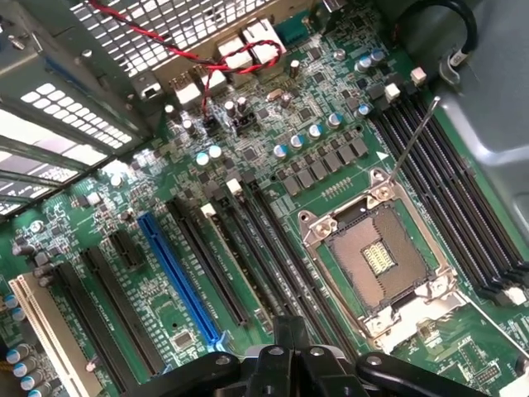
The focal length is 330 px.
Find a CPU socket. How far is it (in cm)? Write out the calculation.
Position in the image: (376, 257)
Edges: (330, 290), (430, 230)
Span in the image = √((430 − 330)² + (290 − 230)²) = 117 px
Real span ≈ 7.8 cm
Depth = focal length × real span ÷ span in the image = 330 × 7.8 ÷ 117 = 22.0 cm
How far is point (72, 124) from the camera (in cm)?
15.0
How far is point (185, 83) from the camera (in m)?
0.201
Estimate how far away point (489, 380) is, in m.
0.210
